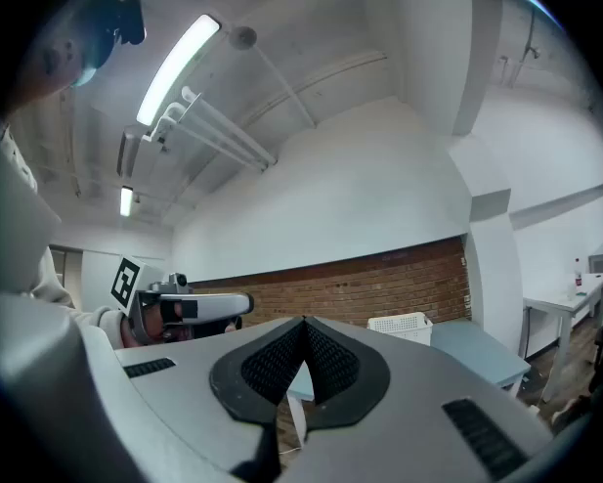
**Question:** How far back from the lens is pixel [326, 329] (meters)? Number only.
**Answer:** 0.086

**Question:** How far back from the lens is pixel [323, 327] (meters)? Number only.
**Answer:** 0.092

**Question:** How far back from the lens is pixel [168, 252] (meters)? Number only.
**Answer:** 3.209

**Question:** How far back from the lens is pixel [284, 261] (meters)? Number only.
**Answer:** 1.476

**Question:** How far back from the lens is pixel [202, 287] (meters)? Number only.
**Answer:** 2.445

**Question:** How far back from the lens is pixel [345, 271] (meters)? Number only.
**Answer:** 1.315

